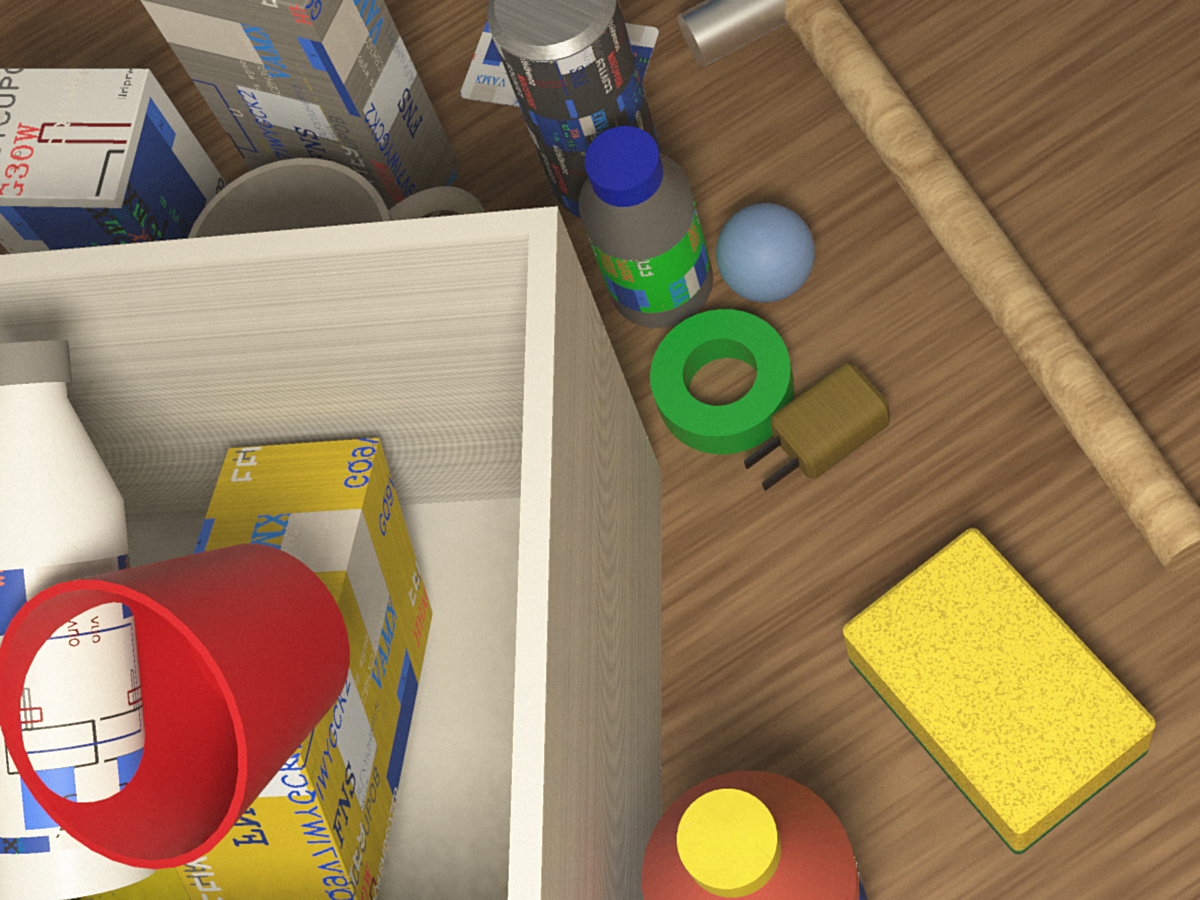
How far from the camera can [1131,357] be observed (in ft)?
2.650

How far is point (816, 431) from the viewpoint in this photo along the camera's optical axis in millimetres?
795

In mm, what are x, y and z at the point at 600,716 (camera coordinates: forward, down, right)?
(647, 89, 0)

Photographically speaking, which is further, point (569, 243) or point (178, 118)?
point (178, 118)

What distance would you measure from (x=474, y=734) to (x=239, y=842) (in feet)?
0.476

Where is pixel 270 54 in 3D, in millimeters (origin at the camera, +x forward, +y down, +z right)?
(781, -160, -133)

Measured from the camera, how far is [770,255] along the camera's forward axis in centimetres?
81.4

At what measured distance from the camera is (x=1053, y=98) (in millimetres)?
865

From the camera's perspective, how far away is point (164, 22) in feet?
2.596

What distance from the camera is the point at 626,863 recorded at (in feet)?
2.225

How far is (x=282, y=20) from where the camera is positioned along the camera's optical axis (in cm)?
75.1

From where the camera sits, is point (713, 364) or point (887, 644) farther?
point (713, 364)

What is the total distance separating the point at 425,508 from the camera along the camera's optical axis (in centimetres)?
83.6

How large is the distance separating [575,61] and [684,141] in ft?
0.439

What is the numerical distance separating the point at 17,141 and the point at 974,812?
473 mm

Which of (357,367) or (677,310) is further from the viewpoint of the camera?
(677,310)

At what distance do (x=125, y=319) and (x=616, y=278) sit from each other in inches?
8.82
